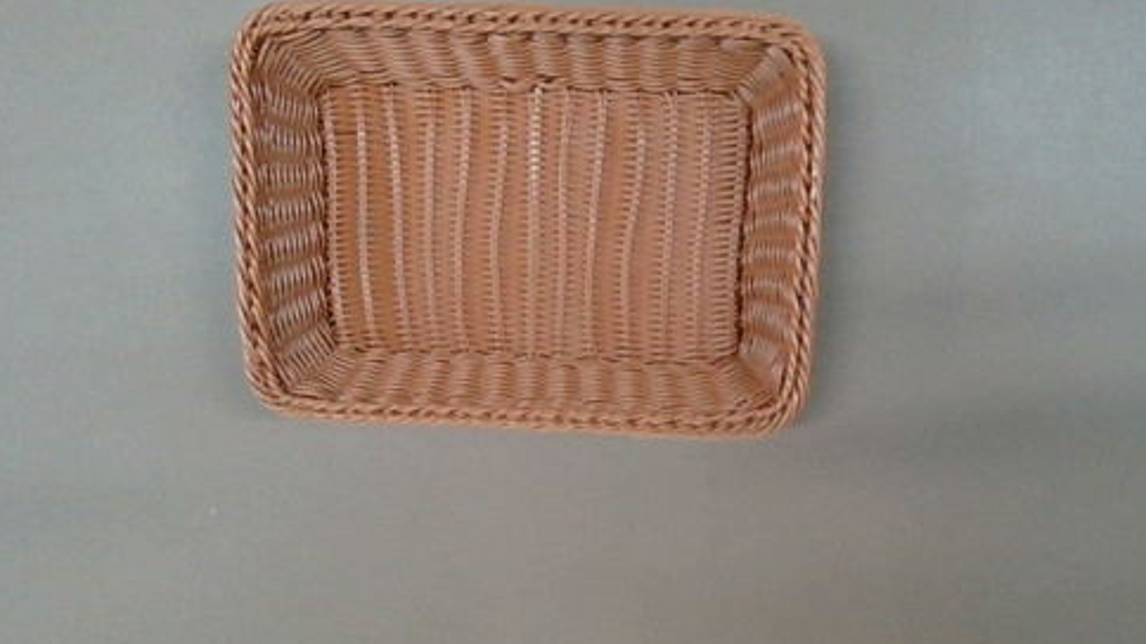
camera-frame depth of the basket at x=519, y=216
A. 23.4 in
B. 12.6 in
A. 23.4 in

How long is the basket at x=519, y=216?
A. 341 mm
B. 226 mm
A. 341 mm

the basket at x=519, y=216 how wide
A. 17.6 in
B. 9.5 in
B. 9.5 in

